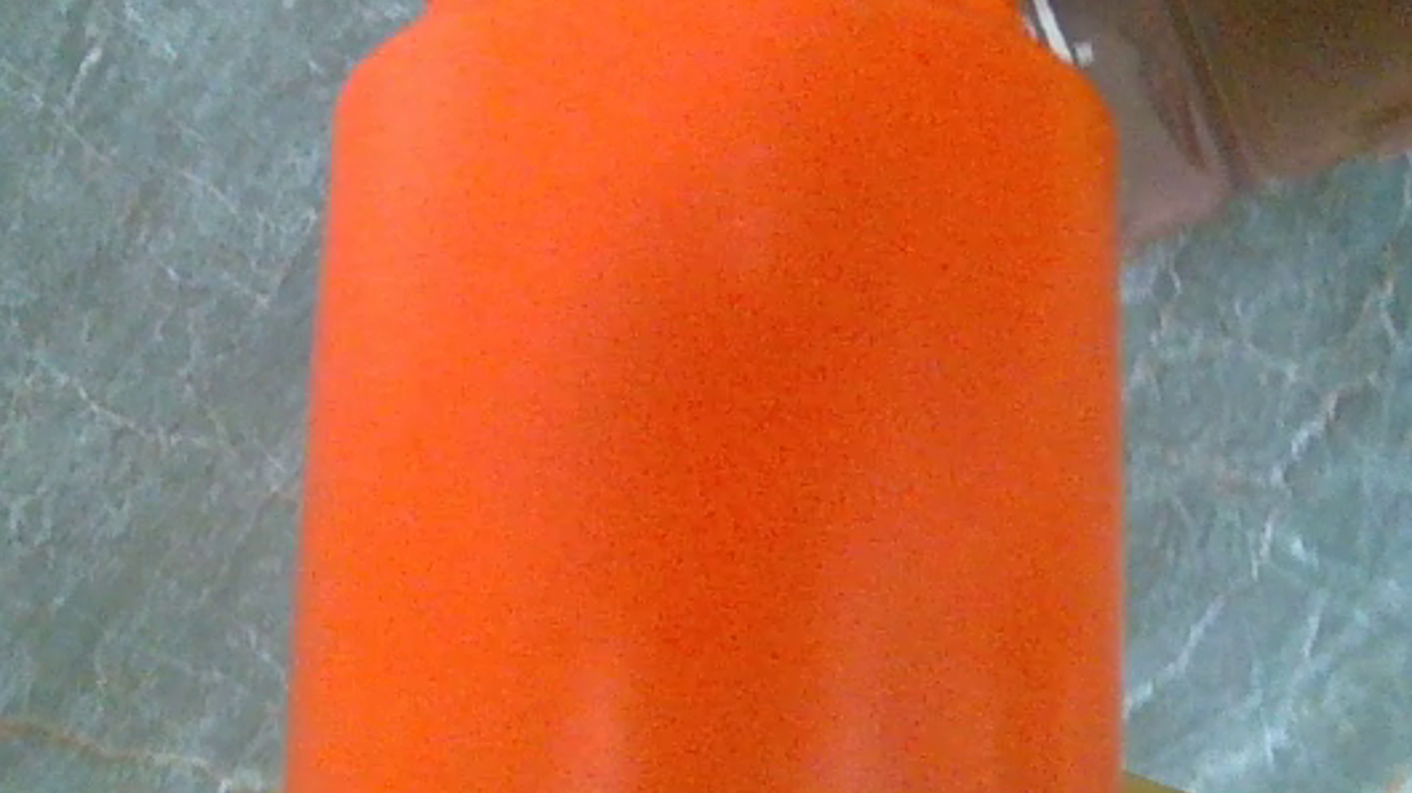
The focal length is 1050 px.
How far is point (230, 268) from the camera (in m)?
0.127
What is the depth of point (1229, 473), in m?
0.115
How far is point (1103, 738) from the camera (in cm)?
6.1
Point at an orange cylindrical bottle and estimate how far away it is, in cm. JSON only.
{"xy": [708, 703], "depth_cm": 5.0}
